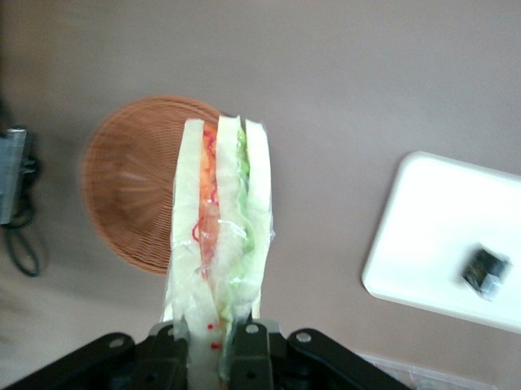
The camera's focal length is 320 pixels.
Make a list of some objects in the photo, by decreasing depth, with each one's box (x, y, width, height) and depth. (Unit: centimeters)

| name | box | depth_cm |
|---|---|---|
| white tray | [362, 152, 159, 181] | 54.8 |
| small black object | [462, 249, 48, 51] | 53.9 |
| brown wicker basket | [82, 96, 138, 178] | 53.5 |
| gray metal device | [0, 128, 29, 97] | 47.5 |

